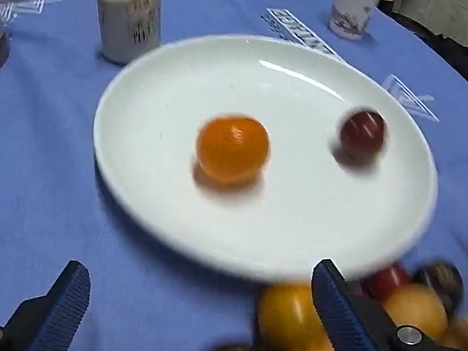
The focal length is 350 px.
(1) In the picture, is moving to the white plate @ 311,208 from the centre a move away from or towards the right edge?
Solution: Towards.
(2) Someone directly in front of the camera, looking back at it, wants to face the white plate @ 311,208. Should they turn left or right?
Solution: Left.
